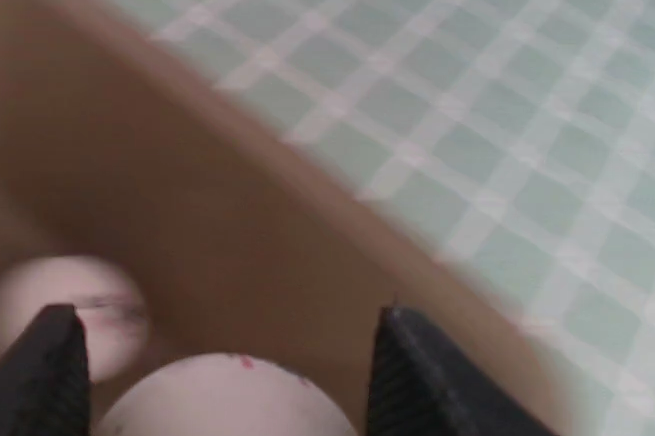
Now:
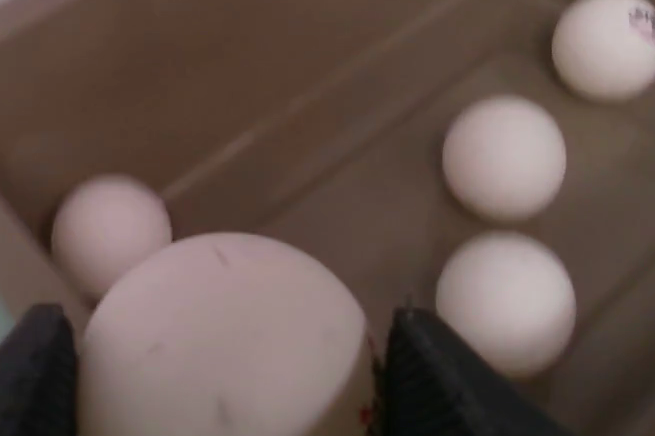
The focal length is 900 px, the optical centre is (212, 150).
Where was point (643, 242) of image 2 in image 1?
out of view
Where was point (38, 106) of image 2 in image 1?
out of view
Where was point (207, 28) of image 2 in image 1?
out of view
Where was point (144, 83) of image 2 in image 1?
out of view
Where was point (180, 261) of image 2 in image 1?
moved
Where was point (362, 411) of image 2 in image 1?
on the gripper
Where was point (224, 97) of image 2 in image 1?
out of view
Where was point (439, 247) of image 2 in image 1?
out of view
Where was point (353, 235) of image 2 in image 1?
out of view
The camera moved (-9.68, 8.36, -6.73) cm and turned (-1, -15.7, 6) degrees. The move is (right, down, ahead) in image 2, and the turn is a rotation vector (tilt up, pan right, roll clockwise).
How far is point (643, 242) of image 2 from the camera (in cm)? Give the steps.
Match in image 1: out of view, so can't triangulate
Depth ≈ 31.2 cm
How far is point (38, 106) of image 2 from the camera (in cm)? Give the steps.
Match in image 1: out of view, so can't triangulate
Depth ≈ 28.0 cm
